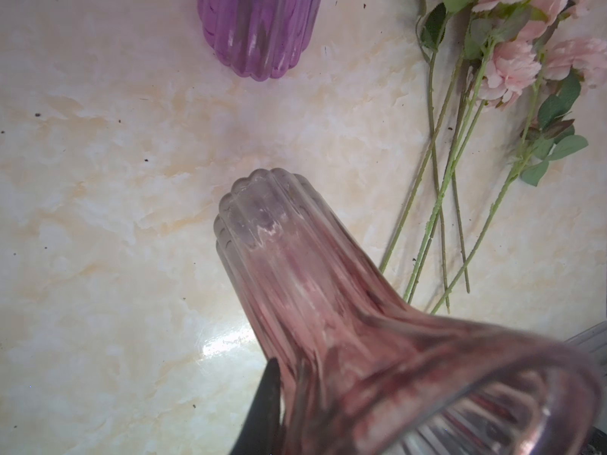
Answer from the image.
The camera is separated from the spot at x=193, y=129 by 26 cm.
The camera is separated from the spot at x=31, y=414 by 25 cm.
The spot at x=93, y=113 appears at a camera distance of 23 cm.
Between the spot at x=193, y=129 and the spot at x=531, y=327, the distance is 58 cm.
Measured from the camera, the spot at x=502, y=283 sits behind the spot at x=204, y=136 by 15 cm.
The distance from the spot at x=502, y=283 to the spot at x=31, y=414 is 61 cm.
